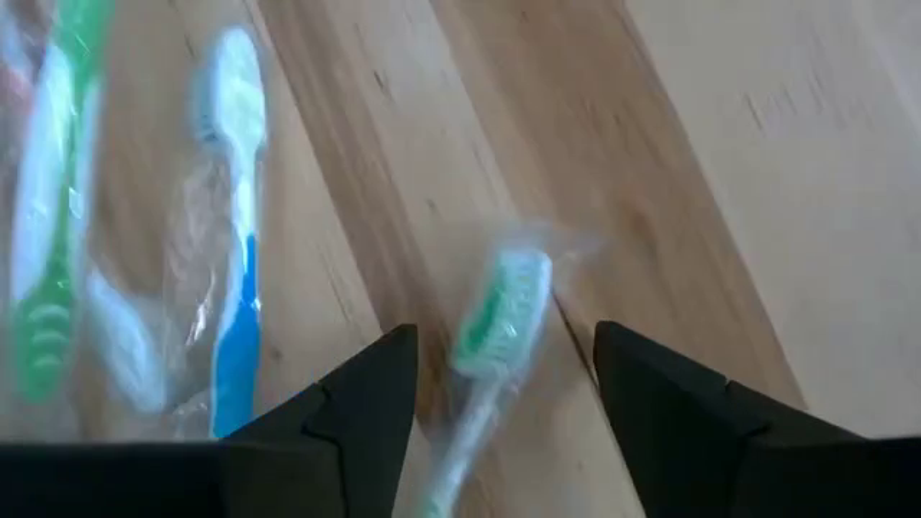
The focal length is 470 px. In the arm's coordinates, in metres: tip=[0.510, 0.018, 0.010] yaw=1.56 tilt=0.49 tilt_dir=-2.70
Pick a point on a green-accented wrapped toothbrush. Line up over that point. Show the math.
Green-accented wrapped toothbrush: at (490, 353)
Where the gripper would land: (516, 336)
Error right in the picture ≈ -0.007 m
Error up in the picture ≈ -0.004 m
Picture right, in the arm's axes = (cos(yaw), sin(yaw)) = (cos(1.56), sin(1.56)) = (0.011, 1.000)
Picture up, in the arm's axes = (-sin(yaw), cos(yaw)) = (-1.000, 0.011)
Move = error right × picture right + error up × picture up = -0.007 × (0.011, 1.000) + (-0.004) × (-1.000, 0.011) = (0.004, -0.007) m
New position = tip + move = (0.510, 0.018) + (0.004, -0.007) = (0.514, 0.011) m
Distance to move = √(0.004² + (-0.007)²) = 0.008 m
Already lined up (within 0.02 m)? 0.008 < 0.02, so yes
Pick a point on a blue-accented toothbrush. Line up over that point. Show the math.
Blue-accented toothbrush: at (236, 288)
Where the gripper would land: (516, 336)
Error right in the picture ≈ -0.073 m
Error up in the picture ≈ 0.012 m
Picture right, in the arm's axes = (cos(yaw), sin(yaw)) = (cos(1.56), sin(1.56)) = (0.011, 1.000)
Picture up, in the arm's axes = (-sin(yaw), cos(yaw)) = (-1.000, 0.011)
Move = error right × picture right + error up × picture up = -0.073 × (0.011, 1.000) + 0.012 × (-1.000, 0.011) = (-0.013, -0.073) m
New position = tip + move = (0.510, 0.018) + (-0.013, -0.073) = (0.497, -0.055) m
Distance to move = √((-0.013)² + (-0.073)²) = 0.074 m
Already lined up (within 0.02 m)? 0.074 ≥ 0.02, so no
